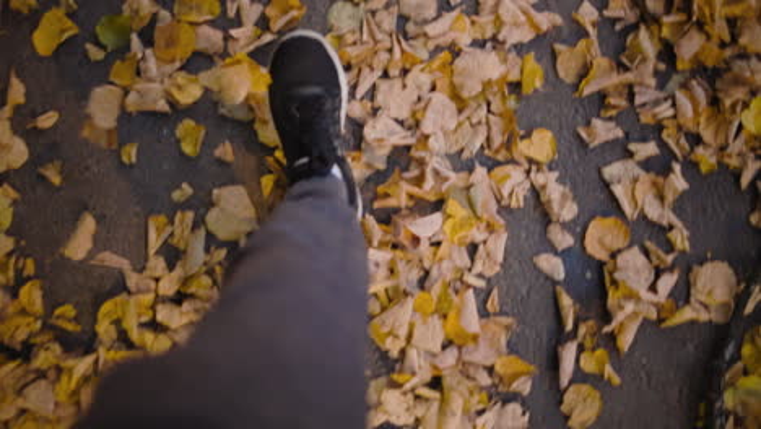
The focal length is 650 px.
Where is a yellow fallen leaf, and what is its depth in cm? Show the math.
Pixel: (80, 238)
Endpoints: (70, 259), (91, 215)
Span in pixels = √((91 - 70)² + (259 - 215)²) = 49 px
Physical span ≈ 7.2 cm
Distance from the camera = focal length × physical span / span in pixels = 650 × 7.2 / 49 = 95.5 cm
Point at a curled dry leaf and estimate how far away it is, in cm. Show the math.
Pixel: (475, 70)
Endpoints: (456, 85), (496, 56)
Span in pixels = √((496 - 456)² + (85 - 56)²) = 49 px
Physical span ≈ 7.4 cm
Distance from the camera = focal length × physical span / span in pixels = 650 × 7.4 / 49 = 98.2 cm
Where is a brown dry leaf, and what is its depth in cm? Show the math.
Pixel: (714, 288)
Endpoints: (706, 262), (726, 322)
Span in pixels = √((726 - 706)² + (322 - 262)²) = 63 px
Physical span ≈ 9.4 cm
Distance from the camera = focal length × physical span / span in pixels = 650 × 9.4 / 63 = 97.0 cm
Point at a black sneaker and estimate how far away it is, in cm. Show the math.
Pixel: (311, 108)
Endpoints: (296, 31), (358, 212)
Span in pixels = √((358 - 296)² + (212 - 31)²) = 191 px
Physical span ≈ 27.8 cm
Distance from the camera = focal length × physical span / span in pixels = 650 × 27.8 / 191 = 94.6 cm
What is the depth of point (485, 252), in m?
0.96
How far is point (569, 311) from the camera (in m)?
0.96
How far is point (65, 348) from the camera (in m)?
0.94
